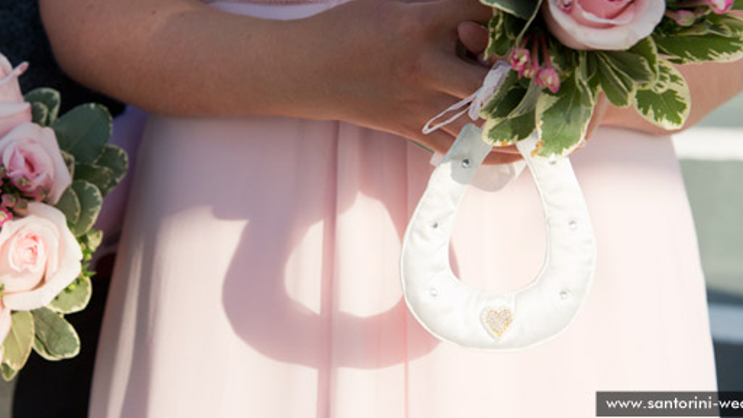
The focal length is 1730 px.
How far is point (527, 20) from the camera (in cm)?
91.8
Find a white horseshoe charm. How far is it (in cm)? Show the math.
Pixel: (497, 307)
Endpoints: (477, 347), (526, 139)
Size in pixels = sqrt((526 - 477)^2 + (347 - 139)^2) = 214 px
Physical size ≈ 12.6 cm
Depth = focal length * physical size / size in pixels = 1730 * 12.6 / 214 = 101.9 cm
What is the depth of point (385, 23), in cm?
105.6
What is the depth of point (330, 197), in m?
1.15
